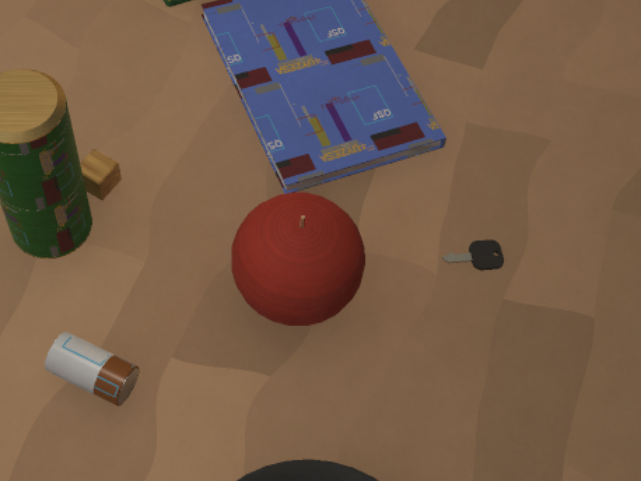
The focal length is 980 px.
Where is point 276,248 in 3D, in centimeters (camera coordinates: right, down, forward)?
(-2.6, 0.4, 57.0)

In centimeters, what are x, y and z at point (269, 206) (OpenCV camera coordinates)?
(-3.1, -2.1, 58.8)

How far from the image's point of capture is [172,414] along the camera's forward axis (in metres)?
0.589

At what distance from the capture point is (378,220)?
0.672 metres

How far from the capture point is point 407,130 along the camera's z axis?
2.296 feet

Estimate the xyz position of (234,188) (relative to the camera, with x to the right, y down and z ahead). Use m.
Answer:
(-0.060, -0.037, 0.677)

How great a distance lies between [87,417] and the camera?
58.4 cm

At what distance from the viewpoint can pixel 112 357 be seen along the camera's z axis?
58.0 cm

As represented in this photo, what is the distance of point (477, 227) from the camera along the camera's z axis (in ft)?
2.217

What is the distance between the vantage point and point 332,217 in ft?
1.917

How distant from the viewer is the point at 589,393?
61.8 cm

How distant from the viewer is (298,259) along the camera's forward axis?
1.861 ft
